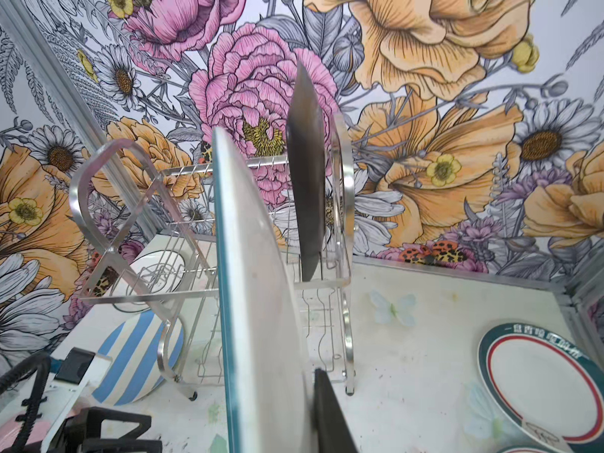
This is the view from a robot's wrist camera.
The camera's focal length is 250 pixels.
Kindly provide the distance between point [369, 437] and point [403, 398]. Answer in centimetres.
8.9 centimetres.
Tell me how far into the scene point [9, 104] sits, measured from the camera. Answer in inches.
20.3 inches.
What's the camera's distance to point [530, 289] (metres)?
0.587 metres.
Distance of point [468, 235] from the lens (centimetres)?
59.3 centimetres.
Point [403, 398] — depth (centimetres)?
45.4 centimetres.
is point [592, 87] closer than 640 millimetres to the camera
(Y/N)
Y.
